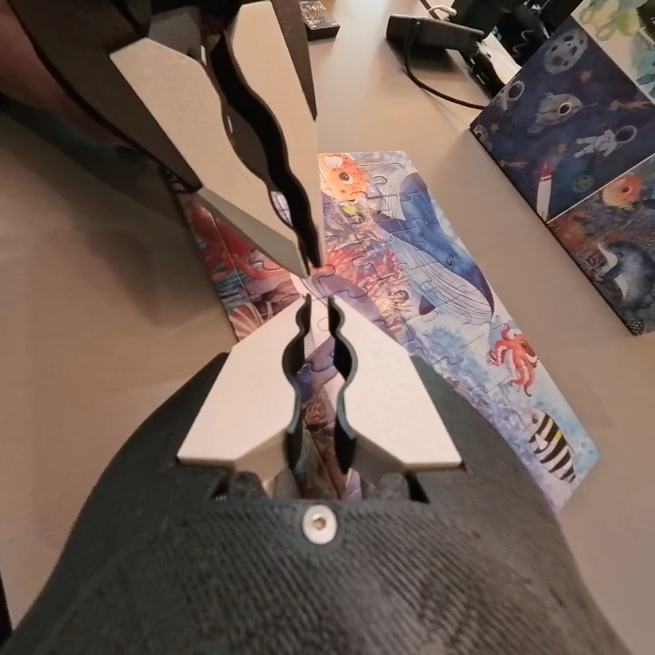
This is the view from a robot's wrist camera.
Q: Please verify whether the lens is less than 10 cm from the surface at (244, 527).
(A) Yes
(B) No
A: (A) Yes
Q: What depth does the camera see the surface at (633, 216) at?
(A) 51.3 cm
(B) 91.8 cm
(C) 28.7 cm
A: (C) 28.7 cm
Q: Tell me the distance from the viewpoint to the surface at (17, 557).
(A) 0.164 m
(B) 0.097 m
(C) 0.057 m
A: (B) 0.097 m
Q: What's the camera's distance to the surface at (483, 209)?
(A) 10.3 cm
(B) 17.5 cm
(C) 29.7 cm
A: (C) 29.7 cm
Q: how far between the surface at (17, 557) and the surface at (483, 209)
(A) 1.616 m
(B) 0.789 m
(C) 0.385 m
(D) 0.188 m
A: (C) 0.385 m
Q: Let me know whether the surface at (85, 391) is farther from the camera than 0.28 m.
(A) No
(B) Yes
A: (A) No
